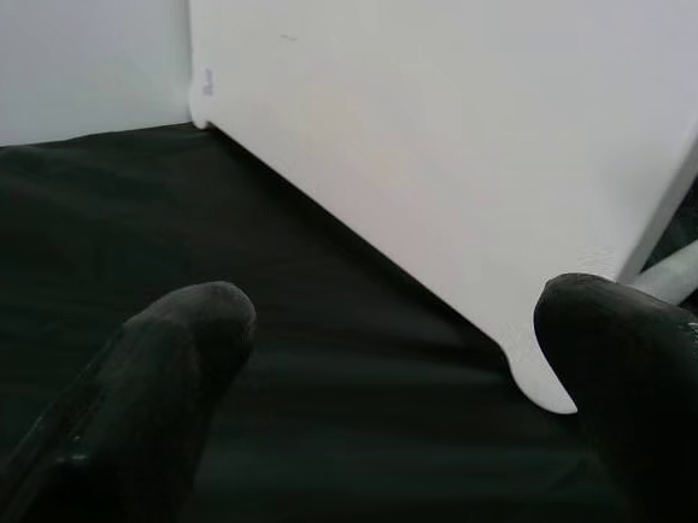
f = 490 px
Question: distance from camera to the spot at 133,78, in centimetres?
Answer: Around 53.3 centimetres

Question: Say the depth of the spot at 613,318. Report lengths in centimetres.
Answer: Around 7.7 centimetres

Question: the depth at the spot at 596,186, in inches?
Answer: Around 9.2 inches

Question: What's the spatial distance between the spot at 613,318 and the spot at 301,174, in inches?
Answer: Around 14.0 inches

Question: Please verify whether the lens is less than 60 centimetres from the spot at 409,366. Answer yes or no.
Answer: Yes

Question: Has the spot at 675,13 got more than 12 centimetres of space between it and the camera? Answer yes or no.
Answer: Yes

